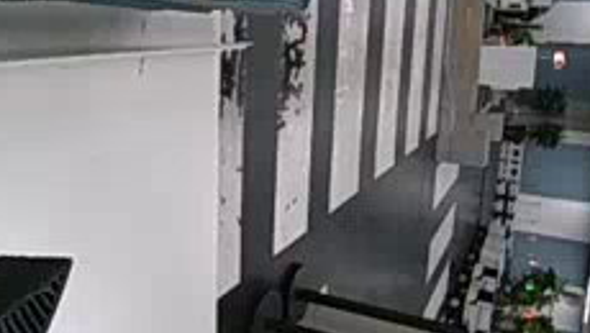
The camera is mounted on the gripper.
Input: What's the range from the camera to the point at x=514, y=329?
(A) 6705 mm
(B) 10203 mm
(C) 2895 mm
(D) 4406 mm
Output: B
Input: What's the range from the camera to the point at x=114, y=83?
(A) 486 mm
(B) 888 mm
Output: A
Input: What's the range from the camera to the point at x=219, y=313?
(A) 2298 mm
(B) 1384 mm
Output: A
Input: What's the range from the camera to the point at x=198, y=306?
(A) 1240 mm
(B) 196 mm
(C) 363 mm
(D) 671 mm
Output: D
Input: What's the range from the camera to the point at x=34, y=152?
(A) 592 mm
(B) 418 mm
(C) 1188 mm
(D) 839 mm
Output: B
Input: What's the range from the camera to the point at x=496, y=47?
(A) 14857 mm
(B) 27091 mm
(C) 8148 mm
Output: C
